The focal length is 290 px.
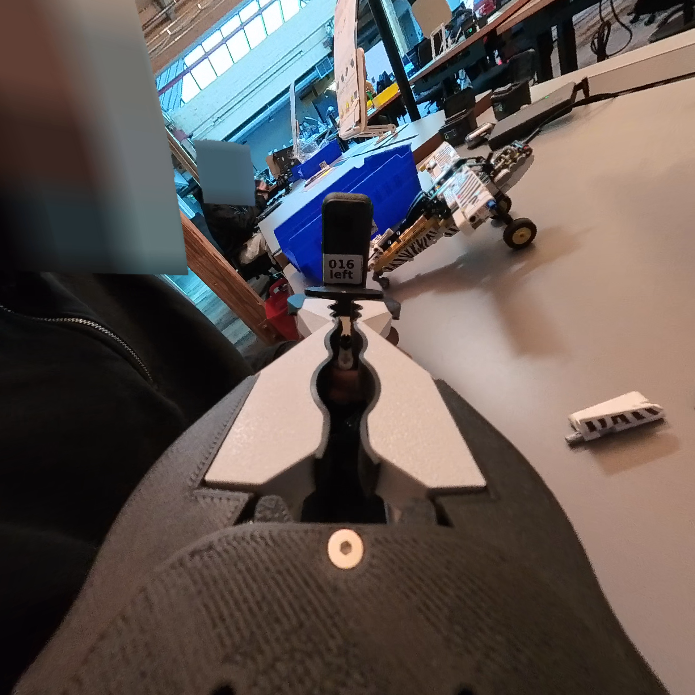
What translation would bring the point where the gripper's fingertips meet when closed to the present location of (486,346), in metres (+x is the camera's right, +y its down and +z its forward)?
(0.123, 0.014, 0.105)

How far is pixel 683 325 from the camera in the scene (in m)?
0.18

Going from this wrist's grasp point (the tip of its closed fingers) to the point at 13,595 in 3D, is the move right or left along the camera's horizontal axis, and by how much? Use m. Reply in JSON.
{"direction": "left", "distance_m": 0.145}

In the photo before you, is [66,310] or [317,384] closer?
[317,384]

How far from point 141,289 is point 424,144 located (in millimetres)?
822

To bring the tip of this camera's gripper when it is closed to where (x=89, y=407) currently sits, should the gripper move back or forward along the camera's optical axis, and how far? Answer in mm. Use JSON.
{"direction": "forward", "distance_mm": 39}

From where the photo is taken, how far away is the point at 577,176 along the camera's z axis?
35.6 centimetres

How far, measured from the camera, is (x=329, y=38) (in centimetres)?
481.9

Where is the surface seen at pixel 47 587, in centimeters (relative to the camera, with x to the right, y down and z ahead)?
(-14.0, 11.2, 13.6)

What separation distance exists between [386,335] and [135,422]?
190 millimetres

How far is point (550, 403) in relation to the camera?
0.645ft

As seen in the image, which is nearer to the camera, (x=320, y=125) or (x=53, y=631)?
(x=53, y=631)

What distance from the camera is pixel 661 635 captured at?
11.5cm

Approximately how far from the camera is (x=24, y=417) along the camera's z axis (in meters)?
0.16

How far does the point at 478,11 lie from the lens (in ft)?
14.43

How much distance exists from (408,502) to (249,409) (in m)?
0.05

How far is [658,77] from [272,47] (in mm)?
6614

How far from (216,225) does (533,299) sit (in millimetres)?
2458

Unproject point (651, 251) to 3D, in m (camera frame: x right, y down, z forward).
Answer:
(0.243, -0.076, 0.233)

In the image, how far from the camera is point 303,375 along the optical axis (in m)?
0.10

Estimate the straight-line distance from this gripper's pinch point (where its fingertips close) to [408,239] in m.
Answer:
0.25

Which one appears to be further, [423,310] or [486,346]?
[423,310]

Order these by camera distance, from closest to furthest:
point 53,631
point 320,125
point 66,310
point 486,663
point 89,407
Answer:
1. point 486,663
2. point 53,631
3. point 89,407
4. point 66,310
5. point 320,125

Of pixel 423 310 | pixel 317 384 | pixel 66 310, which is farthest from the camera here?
pixel 423 310

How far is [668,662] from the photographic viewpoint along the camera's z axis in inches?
4.36

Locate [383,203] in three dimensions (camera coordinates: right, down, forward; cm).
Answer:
(6.6, -26.8, 54.2)

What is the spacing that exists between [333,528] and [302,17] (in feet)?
23.48
